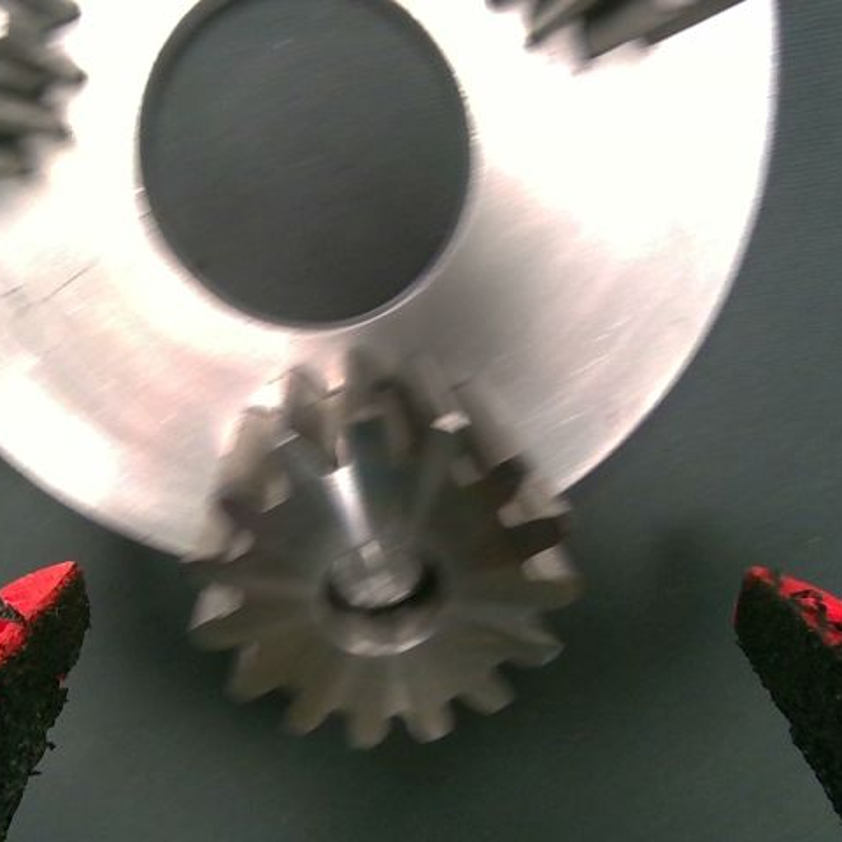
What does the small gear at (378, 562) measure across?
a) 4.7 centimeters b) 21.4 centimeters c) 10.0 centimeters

a)

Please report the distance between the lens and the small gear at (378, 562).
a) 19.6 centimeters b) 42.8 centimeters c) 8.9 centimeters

c)

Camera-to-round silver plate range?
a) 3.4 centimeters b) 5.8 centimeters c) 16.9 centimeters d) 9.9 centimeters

d)

